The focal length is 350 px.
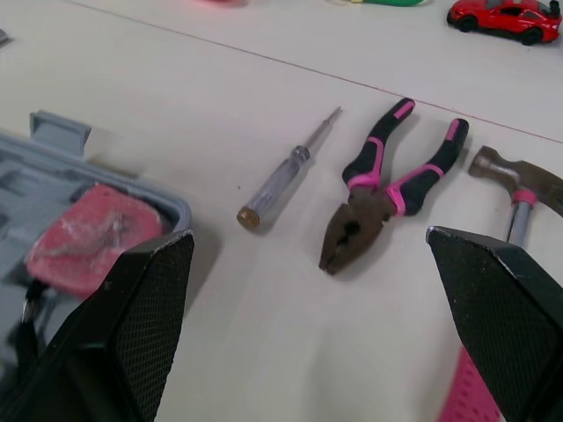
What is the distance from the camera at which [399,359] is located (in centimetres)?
16.0

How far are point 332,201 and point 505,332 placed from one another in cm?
15.1

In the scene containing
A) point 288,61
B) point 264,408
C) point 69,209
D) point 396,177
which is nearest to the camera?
point 264,408

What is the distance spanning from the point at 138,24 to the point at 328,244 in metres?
0.306

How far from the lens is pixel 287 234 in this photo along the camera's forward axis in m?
0.199

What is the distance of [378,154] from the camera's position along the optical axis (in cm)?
21.7

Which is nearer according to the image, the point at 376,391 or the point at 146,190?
the point at 376,391

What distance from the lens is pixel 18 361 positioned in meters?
0.144

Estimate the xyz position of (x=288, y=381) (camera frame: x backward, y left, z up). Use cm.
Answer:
(-15.2, -0.3, -7.5)

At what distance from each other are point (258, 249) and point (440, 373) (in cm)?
10.7

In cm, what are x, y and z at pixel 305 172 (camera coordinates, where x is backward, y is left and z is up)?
(-22.8, -1.5, 2.6)

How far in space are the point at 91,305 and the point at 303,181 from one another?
0.567ft

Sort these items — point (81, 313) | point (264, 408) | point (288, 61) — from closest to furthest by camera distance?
point (81, 313)
point (264, 408)
point (288, 61)

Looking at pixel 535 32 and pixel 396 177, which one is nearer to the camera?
pixel 396 177

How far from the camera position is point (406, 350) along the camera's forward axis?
16.2 cm

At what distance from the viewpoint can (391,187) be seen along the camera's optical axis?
0.640 ft

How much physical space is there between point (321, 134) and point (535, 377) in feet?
0.683

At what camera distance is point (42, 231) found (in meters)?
0.179

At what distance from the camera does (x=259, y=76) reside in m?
0.293

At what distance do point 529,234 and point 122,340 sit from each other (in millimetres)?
228

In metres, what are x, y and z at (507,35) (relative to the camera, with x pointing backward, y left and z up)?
(-0.353, -0.233, 0.183)

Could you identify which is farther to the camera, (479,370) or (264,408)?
(264,408)

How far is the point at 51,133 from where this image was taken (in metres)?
0.207
